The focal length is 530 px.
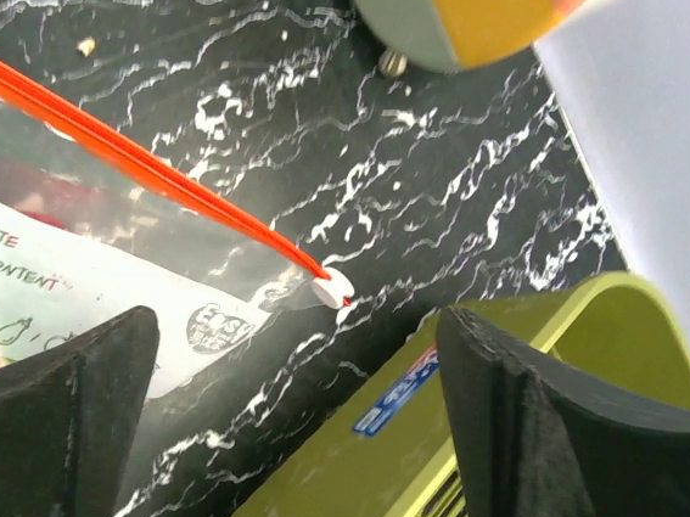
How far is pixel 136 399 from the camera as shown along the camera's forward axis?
0.132 meters

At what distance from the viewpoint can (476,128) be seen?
1.715ft

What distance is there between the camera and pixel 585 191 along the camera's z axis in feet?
2.000

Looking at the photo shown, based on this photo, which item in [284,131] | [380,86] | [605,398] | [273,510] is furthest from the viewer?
[380,86]

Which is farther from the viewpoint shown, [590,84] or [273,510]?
[590,84]

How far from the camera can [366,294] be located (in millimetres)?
440

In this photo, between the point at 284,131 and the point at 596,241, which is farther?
the point at 596,241

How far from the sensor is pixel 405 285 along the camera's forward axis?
0.462 m

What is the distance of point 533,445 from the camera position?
87 mm

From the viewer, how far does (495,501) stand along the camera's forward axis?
4.09 inches

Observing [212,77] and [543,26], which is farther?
[212,77]

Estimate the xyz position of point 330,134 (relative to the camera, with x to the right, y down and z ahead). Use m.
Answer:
(-0.012, -0.101, 0.431)

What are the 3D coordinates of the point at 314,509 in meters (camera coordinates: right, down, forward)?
(-0.017, 0.139, 0.291)

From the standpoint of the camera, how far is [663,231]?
0.613 metres

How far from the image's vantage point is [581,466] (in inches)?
2.83

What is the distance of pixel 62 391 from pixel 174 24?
13.48 inches

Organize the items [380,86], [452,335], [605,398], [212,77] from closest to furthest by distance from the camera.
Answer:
[605,398] < [452,335] < [212,77] < [380,86]

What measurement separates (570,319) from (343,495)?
6.44 inches

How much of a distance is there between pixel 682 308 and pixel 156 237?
65.8 centimetres

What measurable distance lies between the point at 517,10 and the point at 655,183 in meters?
0.357

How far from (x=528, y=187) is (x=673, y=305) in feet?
0.869

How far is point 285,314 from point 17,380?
1.025 ft

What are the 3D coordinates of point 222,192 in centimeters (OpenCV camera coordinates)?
(-8.9, -4.7, 37.8)
